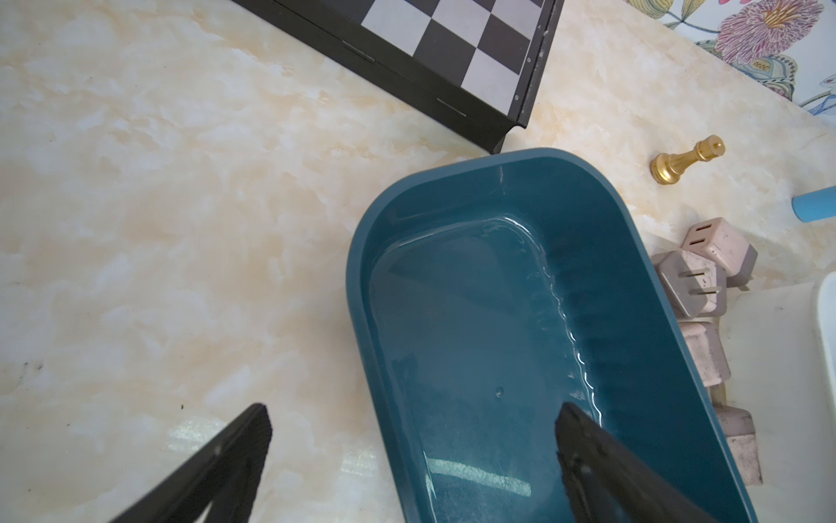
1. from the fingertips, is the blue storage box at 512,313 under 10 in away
yes
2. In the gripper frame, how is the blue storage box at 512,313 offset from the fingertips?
right by 2.6 in / down by 1.4 in / forward by 4.0 in
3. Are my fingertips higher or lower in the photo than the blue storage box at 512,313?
lower
